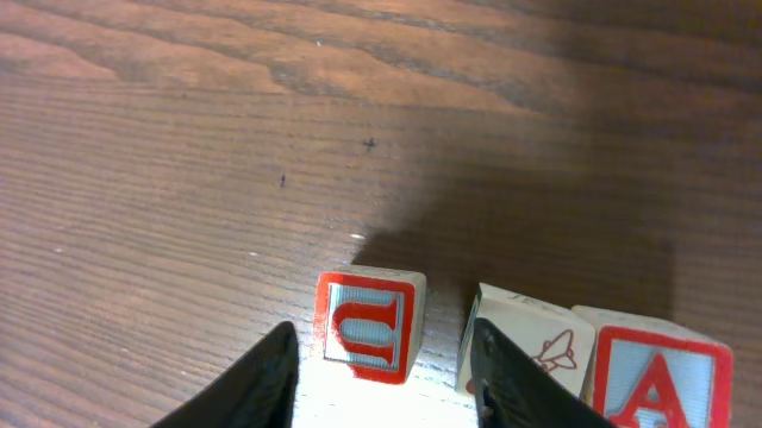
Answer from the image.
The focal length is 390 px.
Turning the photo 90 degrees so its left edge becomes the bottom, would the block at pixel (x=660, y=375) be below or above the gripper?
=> above
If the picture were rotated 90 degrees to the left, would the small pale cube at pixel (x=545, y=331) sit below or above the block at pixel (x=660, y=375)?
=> below
